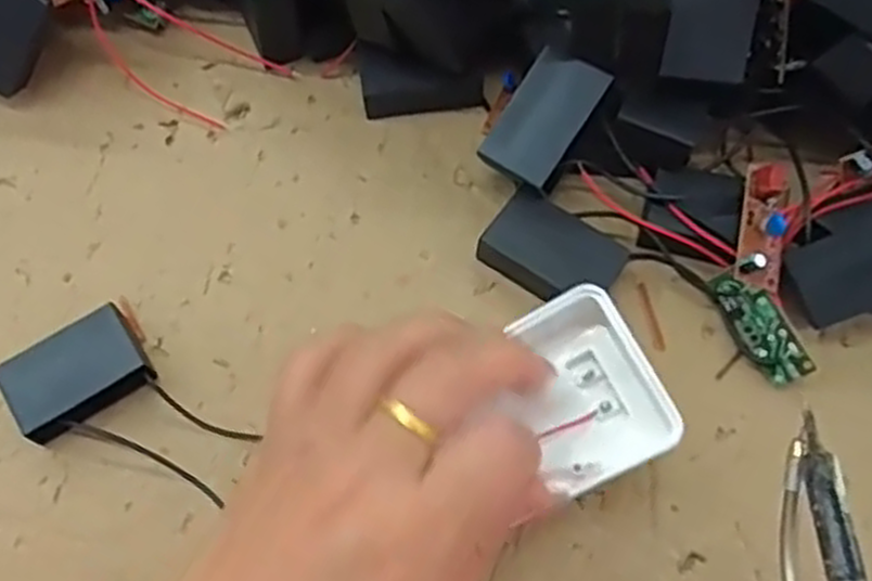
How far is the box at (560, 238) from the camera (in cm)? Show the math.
Endpoints: (495, 218), (608, 289)
Physical span ≈ 5.0 cm
Span in pixels = √((608 - 495)² + (289 - 218)²) = 133 px
Focal length ≈ 840 px
Distance = focal length · physical span / span in pixels = 840 · 5.0 / 133 = 31.6 cm
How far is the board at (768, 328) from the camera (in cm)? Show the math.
Endpoints: (726, 271), (791, 383)
Physical span ≈ 4.6 cm
Span in pixels = √((791 - 726)² + (383 - 271)²) = 129 px
Distance = focal length · physical span / span in pixels = 840 · 4.6 / 129 = 30.0 cm
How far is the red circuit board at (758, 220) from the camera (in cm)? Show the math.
Endpoints: (772, 162), (757, 286)
Physical span ≈ 4.3 cm
Span in pixels = √((772 - 757)² + (286 - 162)²) = 125 px
Distance = focal length · physical span / span in pixels = 840 · 4.3 / 125 = 28.9 cm
